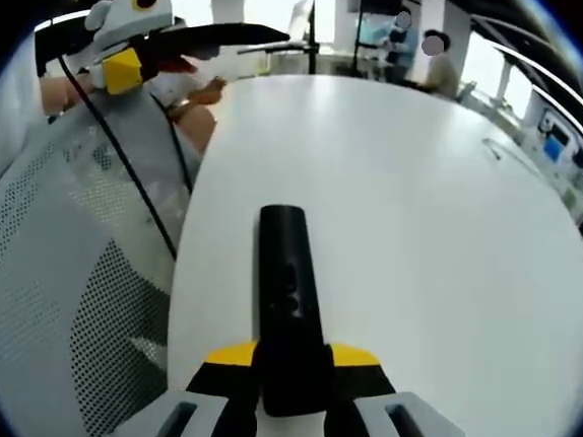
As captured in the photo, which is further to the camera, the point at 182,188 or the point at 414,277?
the point at 182,188

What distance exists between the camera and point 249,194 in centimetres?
20.6

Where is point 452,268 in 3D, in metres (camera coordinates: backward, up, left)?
(-0.150, -0.041, -0.146)

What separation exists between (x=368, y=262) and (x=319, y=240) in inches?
1.67

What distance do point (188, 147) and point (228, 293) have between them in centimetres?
19.5

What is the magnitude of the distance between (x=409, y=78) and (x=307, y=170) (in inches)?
106.14

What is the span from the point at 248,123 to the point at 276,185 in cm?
17.0

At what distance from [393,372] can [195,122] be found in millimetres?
867

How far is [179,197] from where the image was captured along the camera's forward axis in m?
0.212

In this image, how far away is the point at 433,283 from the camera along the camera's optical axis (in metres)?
0.142

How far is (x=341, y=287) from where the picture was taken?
144 mm

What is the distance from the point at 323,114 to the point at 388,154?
0.148 metres

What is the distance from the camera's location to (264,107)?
1.207ft

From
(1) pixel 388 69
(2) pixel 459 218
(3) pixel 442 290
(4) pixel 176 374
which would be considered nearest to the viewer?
(4) pixel 176 374

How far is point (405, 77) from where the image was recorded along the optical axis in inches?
73.39

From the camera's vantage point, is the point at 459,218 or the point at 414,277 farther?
the point at 459,218

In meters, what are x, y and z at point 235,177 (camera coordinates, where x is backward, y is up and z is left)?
(-0.224, 0.044, 0.060)

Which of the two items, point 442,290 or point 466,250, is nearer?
point 442,290

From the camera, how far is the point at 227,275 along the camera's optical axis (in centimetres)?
15.0

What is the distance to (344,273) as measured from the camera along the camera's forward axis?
0.151 m

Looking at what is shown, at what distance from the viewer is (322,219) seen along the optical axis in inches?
7.28

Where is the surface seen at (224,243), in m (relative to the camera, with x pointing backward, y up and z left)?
(-0.168, -0.020, 0.054)

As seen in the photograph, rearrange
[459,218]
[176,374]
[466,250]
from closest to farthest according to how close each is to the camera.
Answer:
[176,374]
[466,250]
[459,218]
